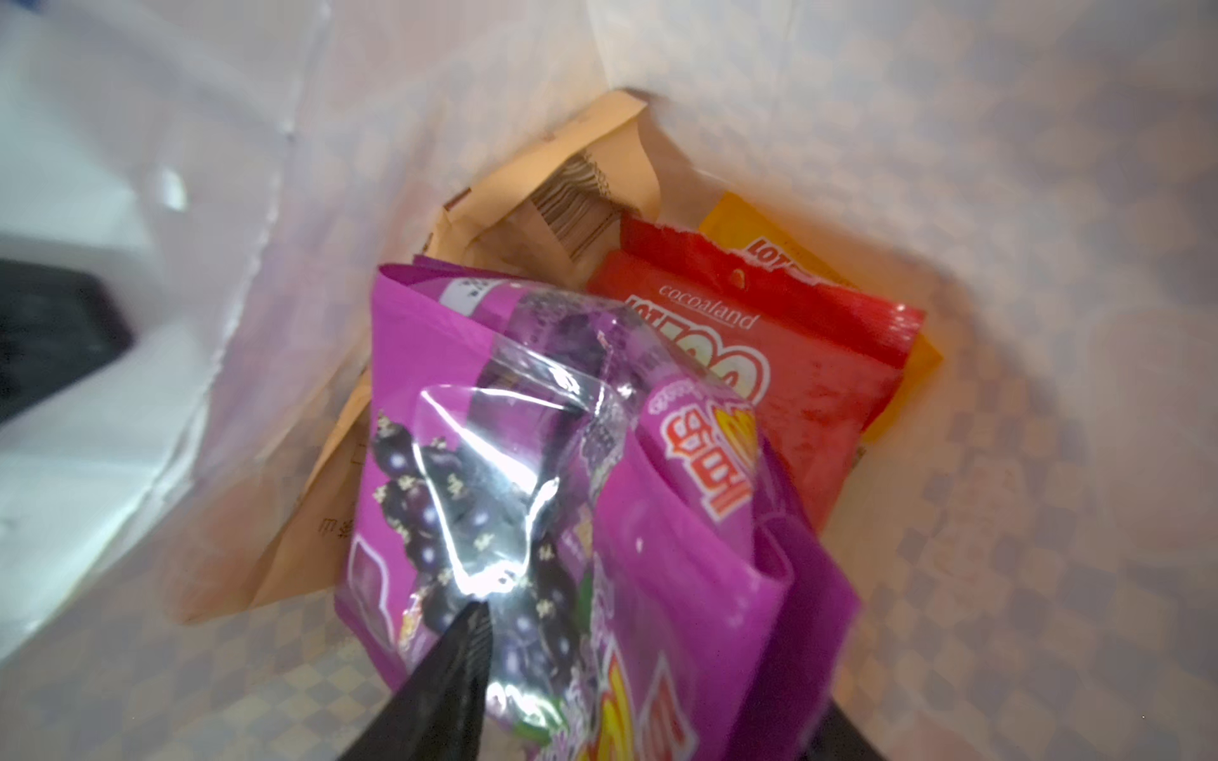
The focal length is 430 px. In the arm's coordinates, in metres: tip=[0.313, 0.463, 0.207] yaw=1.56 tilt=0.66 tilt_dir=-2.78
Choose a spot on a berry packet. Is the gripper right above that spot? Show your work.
Berry packet: at (577, 489)
Where the gripper would land: (600, 626)
Error right in the image ≈ -0.006 m
Error up in the image ≈ 0.028 m
Image right, in the arm's axes = (cos(yaw), sin(yaw)) = (cos(1.56), sin(1.56)) = (0.011, 1.000)
Image up, in the arm's axes = (-sin(yaw), cos(yaw)) = (-1.000, 0.011)
Move = error right · image right + error up · image up = -0.006 · (0.011, 1.000) + 0.028 · (-1.000, 0.011) = (-0.028, -0.006) m
Goal = tip + move = (0.313, 0.463) + (-0.028, -0.006) = (0.285, 0.457) m
Distance to move = √((-0.028)² + (-0.006)²) = 0.029 m
Lined up (within 0.02 m)? 0.029 ≥ 0.02, so no
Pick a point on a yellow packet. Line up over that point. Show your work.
Yellow packet: at (733, 226)
Where the gripper would land: (600, 626)
Error right in the image ≈ 0.037 m
Error up in the image ≈ 0.143 m
Image right, in the arm's axes = (cos(yaw), sin(yaw)) = (cos(1.56), sin(1.56)) = (0.011, 1.000)
Image up, in the arm's axes = (-sin(yaw), cos(yaw)) = (-1.000, 0.011)
Move = error right · image right + error up · image up = 0.037 · (0.011, 1.000) + 0.143 · (-1.000, 0.011) = (-0.143, 0.039) m
Goal = tip + move = (0.313, 0.463) + (-0.143, 0.039) = (0.170, 0.502) m
Distance to move = √((-0.143)² + 0.039²) = 0.148 m
Lined up before moving (within 0.02 m)? 0.148 ≥ 0.02, so no
